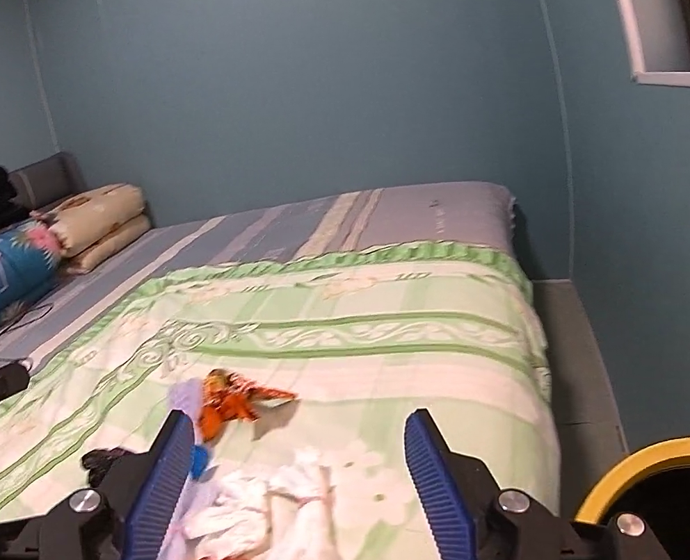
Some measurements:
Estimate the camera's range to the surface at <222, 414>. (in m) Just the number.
0.54
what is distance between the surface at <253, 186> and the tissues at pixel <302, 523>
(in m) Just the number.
1.81
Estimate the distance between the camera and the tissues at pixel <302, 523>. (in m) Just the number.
0.33
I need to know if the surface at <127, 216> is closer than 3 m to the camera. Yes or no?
yes
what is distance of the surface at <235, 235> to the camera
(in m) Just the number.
1.61
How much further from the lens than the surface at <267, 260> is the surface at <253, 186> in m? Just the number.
0.72
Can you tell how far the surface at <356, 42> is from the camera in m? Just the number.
1.56
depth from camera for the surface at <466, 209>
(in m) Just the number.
1.29
